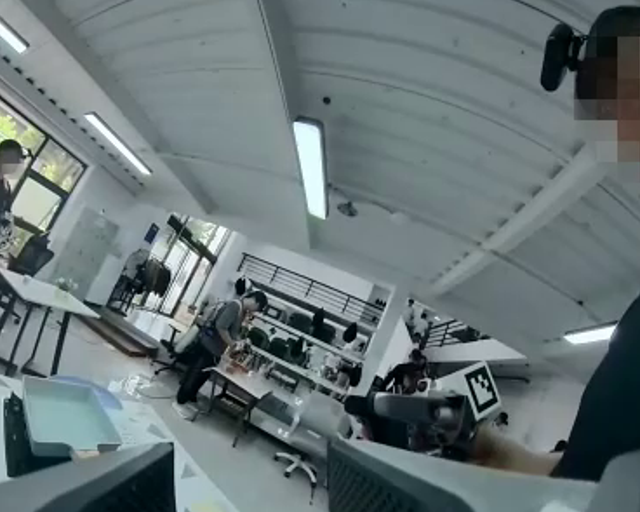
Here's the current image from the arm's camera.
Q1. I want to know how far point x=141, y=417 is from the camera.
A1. It's roughly 0.58m from the lens.

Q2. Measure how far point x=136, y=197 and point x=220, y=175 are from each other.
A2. Straight line: 2.36m.

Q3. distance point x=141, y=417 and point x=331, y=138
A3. It comes to 2.31m.

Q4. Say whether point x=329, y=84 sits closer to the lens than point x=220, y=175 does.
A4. Yes.

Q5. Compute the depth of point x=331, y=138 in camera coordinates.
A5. Depth: 2.23m.

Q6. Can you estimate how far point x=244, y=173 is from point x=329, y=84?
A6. About 1.63m, straight-line.

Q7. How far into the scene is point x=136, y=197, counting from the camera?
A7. Looks like 4.28m.

